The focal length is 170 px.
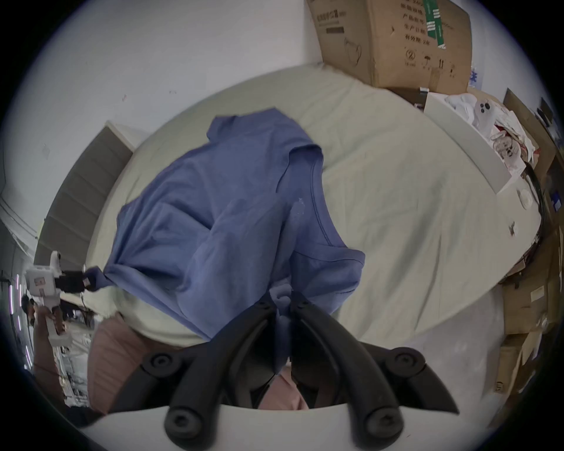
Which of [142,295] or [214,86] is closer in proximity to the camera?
[142,295]

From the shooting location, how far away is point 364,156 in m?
0.24

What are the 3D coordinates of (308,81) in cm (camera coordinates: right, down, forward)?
(10.0, -53.5, 46.3)

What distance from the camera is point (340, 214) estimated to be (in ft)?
0.68

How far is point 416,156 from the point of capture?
8.39 inches

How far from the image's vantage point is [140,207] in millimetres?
332

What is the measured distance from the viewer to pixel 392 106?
29.3 centimetres

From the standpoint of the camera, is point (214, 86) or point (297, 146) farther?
point (214, 86)

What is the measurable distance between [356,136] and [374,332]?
0.31 meters

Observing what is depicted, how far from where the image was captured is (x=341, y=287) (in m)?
0.16

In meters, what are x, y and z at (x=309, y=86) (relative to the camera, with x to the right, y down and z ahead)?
(0.095, -0.476, 0.434)

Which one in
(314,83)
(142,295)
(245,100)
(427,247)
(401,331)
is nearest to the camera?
(401,331)

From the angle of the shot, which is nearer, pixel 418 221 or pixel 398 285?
pixel 398 285

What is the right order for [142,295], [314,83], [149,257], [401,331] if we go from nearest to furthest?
[401,331] → [142,295] → [149,257] → [314,83]

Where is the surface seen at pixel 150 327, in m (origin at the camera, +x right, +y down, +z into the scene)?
(-0.245, 0.190, 0.208)

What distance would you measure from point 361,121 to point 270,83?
51.6 cm

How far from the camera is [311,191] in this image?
224mm

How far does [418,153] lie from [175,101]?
4.171ft

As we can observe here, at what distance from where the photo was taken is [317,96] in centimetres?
37.8

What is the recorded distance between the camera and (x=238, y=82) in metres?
0.74

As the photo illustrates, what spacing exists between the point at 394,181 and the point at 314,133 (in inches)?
7.00

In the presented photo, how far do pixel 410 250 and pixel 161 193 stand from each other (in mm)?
469

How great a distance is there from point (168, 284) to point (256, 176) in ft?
0.75
